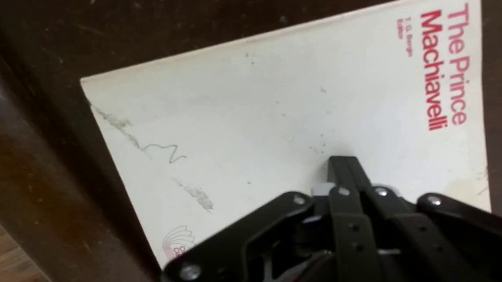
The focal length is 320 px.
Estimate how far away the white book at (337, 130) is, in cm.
17.0
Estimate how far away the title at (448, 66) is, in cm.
16.4
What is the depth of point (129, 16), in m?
0.150
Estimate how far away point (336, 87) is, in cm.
16.2
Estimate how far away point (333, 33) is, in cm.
15.4
